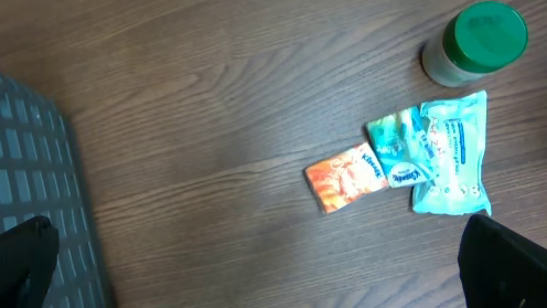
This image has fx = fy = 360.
[request] How far is the orange packet from my fingertips?
[reply] About 30.0 cm.
[request] how far is the jar in front of gripper along the direction its pointing
[reply] About 25.4 cm.
[request] What's the horizontal offset of the jar from the tool tip in this view?
[reply] 21.7 cm to the right.
